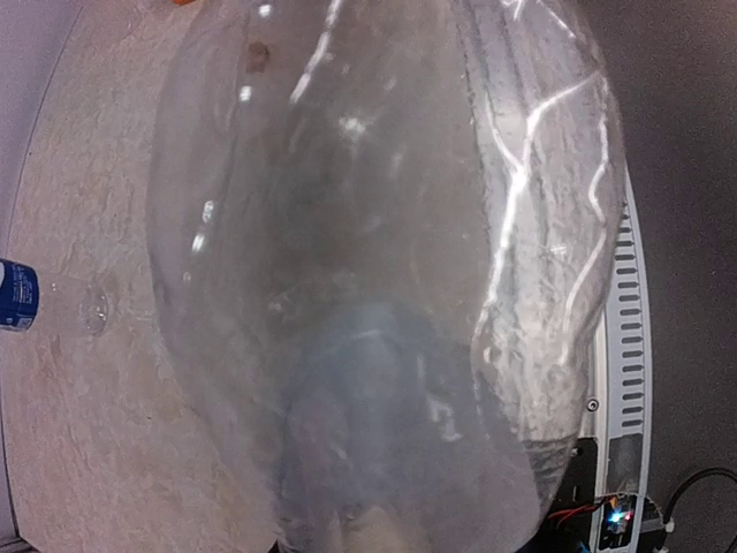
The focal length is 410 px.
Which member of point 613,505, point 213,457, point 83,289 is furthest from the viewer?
point 83,289

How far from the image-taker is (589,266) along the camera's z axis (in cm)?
29.4

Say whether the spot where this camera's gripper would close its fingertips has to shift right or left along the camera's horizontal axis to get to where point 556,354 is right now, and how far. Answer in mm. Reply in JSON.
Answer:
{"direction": "right", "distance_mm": 141}

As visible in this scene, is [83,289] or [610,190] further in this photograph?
[83,289]

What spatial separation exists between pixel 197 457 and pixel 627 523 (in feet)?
1.262

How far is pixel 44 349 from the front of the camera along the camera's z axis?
0.415 meters

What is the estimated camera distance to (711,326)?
0.247 meters

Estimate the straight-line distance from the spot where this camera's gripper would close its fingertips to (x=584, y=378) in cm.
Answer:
24.0

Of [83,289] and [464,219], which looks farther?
[83,289]

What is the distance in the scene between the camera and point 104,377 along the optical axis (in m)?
0.379

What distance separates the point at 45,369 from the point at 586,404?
0.611 metres

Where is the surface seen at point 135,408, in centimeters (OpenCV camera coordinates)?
(-24.5, 13.7, 36.2)

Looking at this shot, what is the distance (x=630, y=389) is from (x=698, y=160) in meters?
0.210

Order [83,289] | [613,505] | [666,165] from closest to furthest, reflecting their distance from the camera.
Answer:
[613,505]
[666,165]
[83,289]

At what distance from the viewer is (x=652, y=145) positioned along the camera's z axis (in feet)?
0.921

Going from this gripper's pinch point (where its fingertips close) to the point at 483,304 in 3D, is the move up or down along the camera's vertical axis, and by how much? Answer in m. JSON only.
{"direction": "up", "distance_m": 0.030}

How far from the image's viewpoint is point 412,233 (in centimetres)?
30.8

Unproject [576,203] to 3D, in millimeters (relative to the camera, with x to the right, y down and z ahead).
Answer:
(169, -60, 301)

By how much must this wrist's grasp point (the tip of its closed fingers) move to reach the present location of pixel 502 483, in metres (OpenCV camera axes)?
(0.096, 0.100, 0.166)

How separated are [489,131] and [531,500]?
0.294 metres

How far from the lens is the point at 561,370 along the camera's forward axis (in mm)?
281

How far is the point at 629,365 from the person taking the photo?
0.263 m

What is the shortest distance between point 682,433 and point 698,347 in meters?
0.071

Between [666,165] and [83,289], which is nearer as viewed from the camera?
[666,165]

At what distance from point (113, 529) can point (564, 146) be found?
0.625m

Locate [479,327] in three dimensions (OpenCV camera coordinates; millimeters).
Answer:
(80, 37, 290)

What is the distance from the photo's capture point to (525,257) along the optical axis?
296 mm
